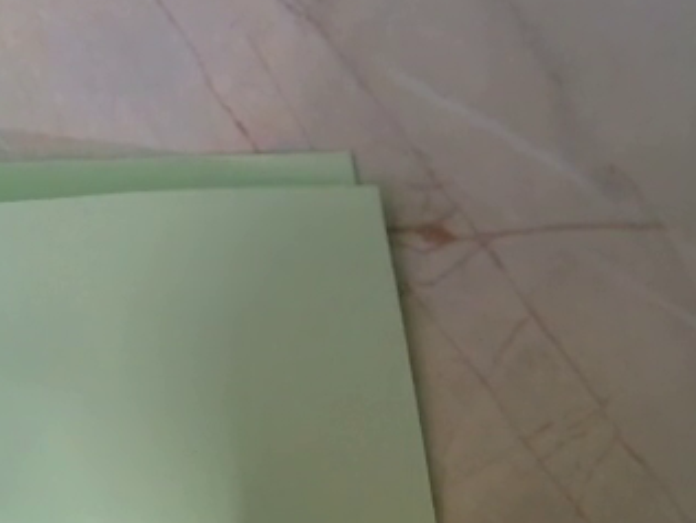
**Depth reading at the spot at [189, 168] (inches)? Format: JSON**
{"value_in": 2.7}

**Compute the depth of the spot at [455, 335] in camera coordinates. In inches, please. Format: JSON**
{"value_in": 2.4}

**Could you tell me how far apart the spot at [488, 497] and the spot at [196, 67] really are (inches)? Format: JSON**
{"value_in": 1.5}

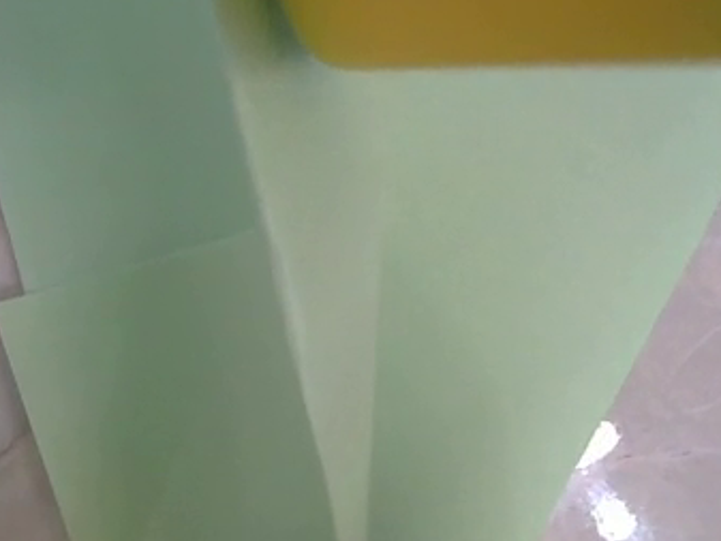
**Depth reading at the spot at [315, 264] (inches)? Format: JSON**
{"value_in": 3.8}

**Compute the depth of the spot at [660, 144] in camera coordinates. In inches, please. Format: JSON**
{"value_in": 4.6}

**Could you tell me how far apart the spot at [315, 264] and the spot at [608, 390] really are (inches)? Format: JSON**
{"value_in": 1.7}

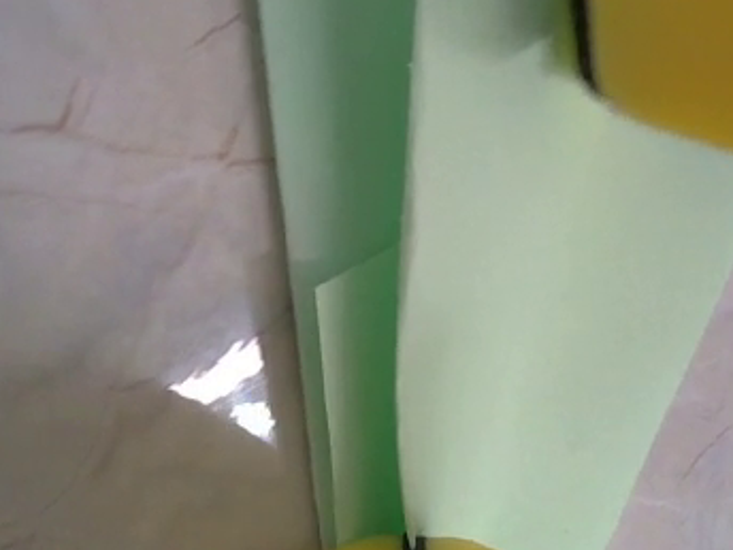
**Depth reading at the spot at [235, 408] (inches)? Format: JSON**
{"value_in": 3.1}

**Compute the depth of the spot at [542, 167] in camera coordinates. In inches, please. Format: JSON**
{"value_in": 3.7}

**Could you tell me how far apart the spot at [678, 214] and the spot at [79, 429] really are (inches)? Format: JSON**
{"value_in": 3.6}

